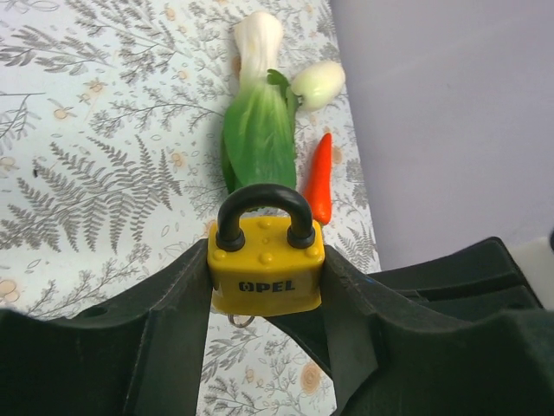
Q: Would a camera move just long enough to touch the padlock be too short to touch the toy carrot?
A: yes
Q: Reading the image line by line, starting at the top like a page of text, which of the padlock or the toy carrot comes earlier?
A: the toy carrot
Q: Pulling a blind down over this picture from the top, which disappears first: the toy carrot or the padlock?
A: the toy carrot
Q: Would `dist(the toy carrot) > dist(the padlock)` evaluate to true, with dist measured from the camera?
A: yes
